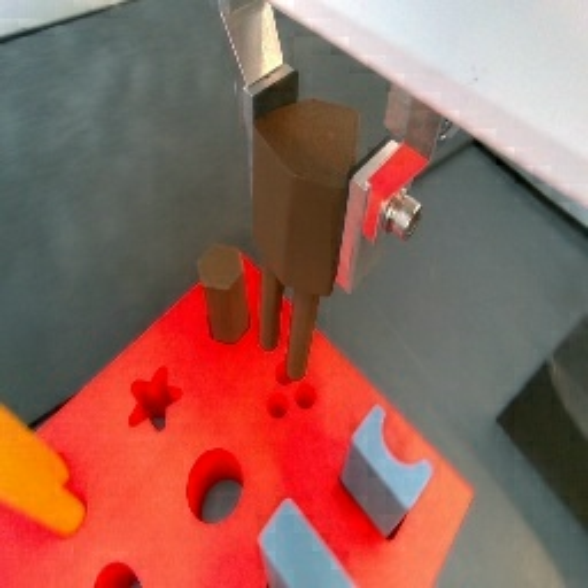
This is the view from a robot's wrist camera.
When you look at this photo, can you tell me which of the two, the point at [380, 478] or the point at [157, 347], is positioned farther away from the camera that took it?
Answer:
The point at [157, 347].
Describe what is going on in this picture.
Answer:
A gripper is holding a brown piece with thin prongs over a red board that has holes of different shapes. Other pieces, including blue-grey ones, an orange one and a brown one, are standing in or on the board. The surface around it is dark grey.
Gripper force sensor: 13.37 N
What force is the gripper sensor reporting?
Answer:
13.37 N
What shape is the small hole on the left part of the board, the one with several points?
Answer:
It is shaped like a star.
Taking 0.7 meters as the threshold, is the point at [113, 155] beyond it from the camera?
Answer:
No.
How far does the camera sit from the post at [299, 210]?
Answer:
0.122 meters.
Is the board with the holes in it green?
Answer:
No, it's red.
